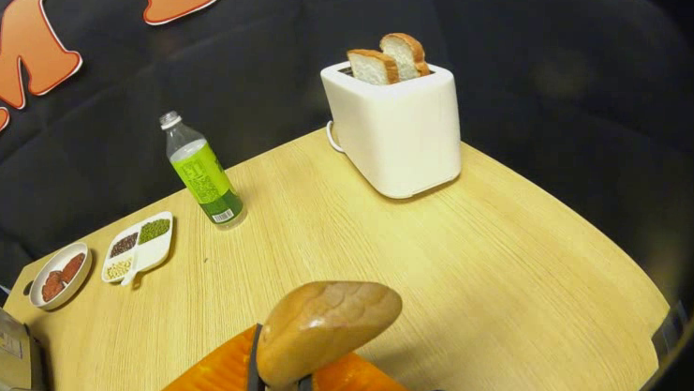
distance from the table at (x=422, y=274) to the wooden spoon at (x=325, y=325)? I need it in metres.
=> 0.219 m
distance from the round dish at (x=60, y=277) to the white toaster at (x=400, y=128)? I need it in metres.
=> 0.676 m
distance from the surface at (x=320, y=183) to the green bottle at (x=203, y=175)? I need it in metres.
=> 0.174 m
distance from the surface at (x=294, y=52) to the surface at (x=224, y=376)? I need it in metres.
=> 0.609 m
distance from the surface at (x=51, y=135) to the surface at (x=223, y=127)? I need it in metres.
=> 0.403 m
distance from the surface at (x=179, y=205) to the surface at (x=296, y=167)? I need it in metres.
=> 0.247 m
